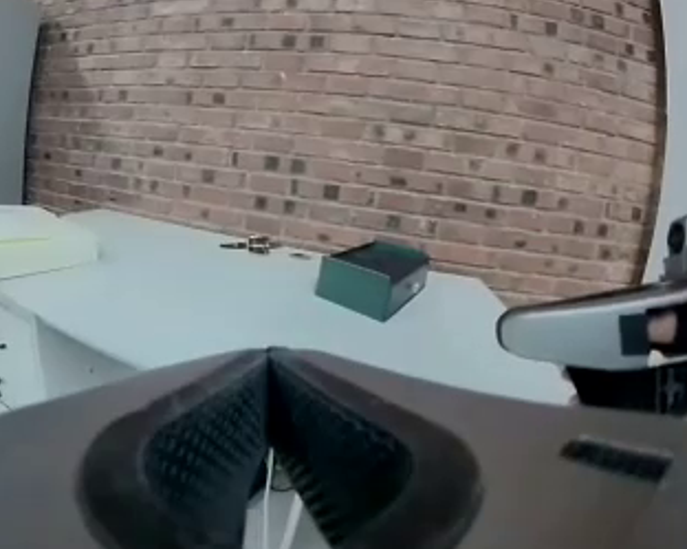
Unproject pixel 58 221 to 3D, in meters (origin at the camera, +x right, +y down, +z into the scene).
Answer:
(-0.604, -0.084, 0.544)

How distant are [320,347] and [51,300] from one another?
41.9 cm

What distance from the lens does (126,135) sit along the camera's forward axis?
2.857 feet

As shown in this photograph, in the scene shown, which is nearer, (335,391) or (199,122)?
(335,391)

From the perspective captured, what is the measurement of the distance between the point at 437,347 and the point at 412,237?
0.45 m

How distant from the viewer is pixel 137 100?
831 mm

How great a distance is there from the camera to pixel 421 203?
907 mm

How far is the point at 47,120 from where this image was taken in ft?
2.80

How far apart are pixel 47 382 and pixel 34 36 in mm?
1225

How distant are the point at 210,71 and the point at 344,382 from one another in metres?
1.02

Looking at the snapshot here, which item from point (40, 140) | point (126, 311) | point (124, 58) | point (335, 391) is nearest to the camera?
point (335, 391)

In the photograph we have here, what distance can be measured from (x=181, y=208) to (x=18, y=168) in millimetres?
721

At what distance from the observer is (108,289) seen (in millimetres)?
483

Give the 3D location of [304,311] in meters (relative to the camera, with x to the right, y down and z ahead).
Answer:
(-0.065, 0.066, 0.585)

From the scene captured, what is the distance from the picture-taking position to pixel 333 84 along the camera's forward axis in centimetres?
81.1

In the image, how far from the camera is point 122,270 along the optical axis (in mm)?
568

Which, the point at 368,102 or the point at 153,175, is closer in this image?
the point at 368,102

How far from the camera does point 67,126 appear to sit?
862 millimetres

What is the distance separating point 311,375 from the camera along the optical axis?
0.313ft

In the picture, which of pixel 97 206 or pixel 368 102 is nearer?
pixel 368 102

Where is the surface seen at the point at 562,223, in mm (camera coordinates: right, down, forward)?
(630, -115, 908)

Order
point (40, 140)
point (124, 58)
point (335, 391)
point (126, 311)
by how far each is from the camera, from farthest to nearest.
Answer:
point (40, 140), point (124, 58), point (126, 311), point (335, 391)

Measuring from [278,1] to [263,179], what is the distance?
1.768ft
